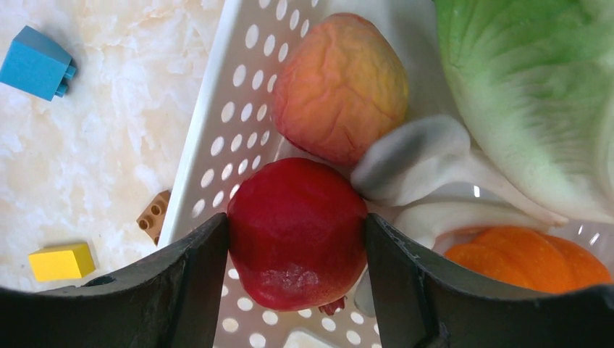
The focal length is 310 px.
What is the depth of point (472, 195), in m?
0.161
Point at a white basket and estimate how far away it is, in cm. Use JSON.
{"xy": [233, 141], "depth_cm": 13.7}
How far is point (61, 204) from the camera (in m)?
0.251
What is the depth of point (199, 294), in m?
0.097
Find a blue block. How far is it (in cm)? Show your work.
Location: (37, 70)
Edge pixels: (26, 91), (52, 40)
Span in pixels = √((52 - 26)² + (91 - 40)²) = 57 px
True span ≈ 3.9 cm
Distance from the camera = focal length · true span / span in pixels = 310 · 3.9 / 57 = 21.2 cm
